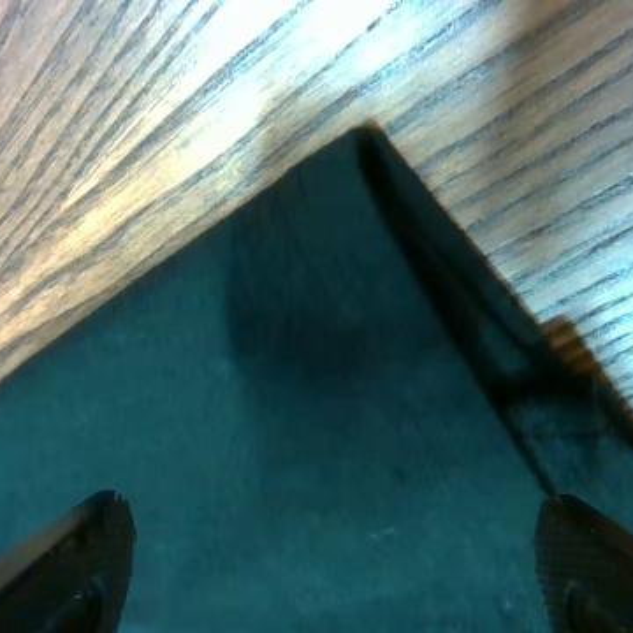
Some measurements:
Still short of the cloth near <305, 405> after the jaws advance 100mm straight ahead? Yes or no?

No

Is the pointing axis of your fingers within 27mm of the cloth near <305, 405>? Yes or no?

Yes

